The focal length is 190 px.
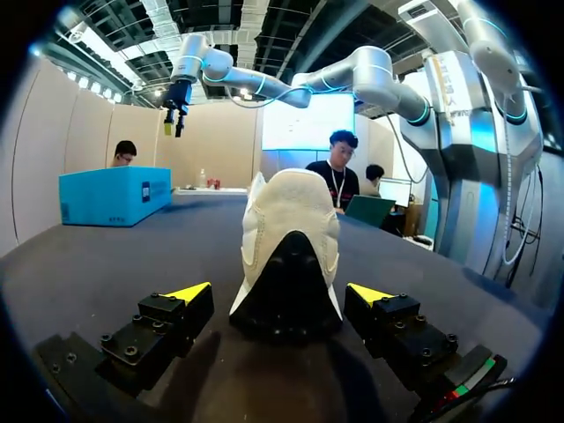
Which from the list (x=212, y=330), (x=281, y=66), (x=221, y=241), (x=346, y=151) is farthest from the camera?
(x=281, y=66)

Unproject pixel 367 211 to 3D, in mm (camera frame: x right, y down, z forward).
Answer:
(486, -21, 955)

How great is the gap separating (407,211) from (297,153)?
5.932ft

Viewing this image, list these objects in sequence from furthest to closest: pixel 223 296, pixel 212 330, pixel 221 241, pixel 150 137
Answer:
pixel 150 137 → pixel 221 241 → pixel 223 296 → pixel 212 330

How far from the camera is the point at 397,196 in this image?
2204mm

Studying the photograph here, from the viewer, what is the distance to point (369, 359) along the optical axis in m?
0.094

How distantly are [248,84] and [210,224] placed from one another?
564 mm

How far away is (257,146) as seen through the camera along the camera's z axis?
2.247 m

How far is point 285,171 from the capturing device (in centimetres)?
11.5

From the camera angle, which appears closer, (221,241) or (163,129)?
(221,241)

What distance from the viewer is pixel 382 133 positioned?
8.017 ft

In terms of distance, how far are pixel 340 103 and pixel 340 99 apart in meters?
0.055

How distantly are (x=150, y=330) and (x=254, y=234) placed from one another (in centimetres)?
8.4

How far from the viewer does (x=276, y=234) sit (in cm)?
11.0

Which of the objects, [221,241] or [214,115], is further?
[214,115]

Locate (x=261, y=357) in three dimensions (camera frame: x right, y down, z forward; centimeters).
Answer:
(-1.3, 9.8, 10.2)

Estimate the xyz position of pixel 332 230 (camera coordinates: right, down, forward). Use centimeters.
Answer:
(3.5, 1.0, 12.0)

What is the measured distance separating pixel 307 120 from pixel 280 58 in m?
4.396

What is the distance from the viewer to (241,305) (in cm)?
12.7

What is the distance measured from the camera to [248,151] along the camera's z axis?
88.72 inches

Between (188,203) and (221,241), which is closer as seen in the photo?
(221,241)

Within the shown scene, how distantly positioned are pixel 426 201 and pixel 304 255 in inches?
109.26

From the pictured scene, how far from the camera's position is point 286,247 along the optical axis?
104 millimetres
